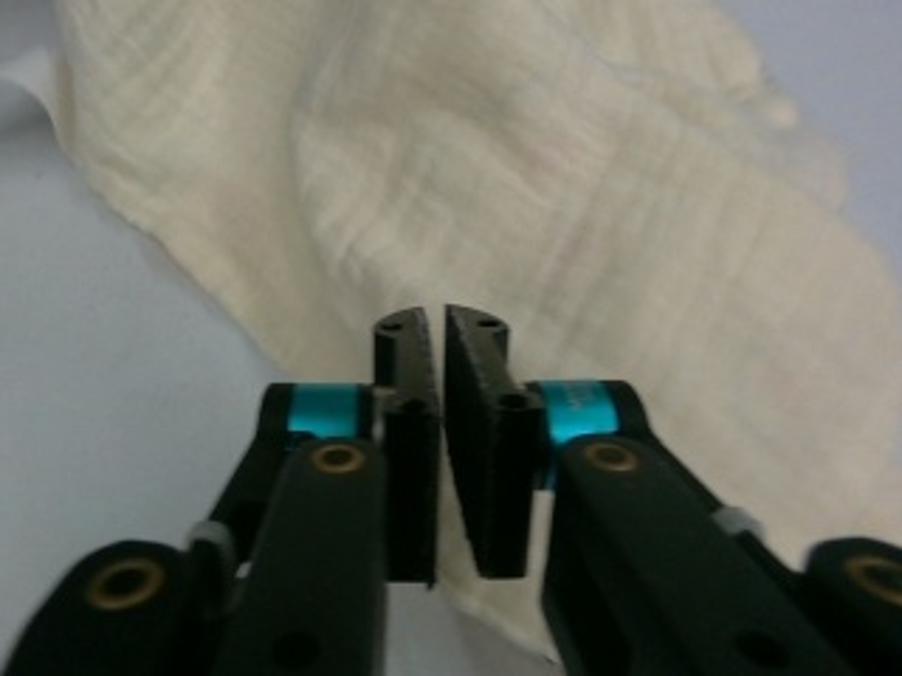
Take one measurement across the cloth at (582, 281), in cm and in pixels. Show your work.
Actual size: about 18.2 cm
Edges: (201, 281), (894, 281)
Apparent size = 894 - 201 = 693 px
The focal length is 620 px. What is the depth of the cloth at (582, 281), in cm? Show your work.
Distance = focal length * actual size / apparent size = 620 * 18.2 / 693 = 16.3 cm
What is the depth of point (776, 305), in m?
0.15
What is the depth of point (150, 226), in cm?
18.4
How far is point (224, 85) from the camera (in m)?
0.20
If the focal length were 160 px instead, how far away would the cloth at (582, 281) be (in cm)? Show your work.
Distance = focal length * actual size / apparent size = 160 * 18.2 / 693 = 4.2 cm
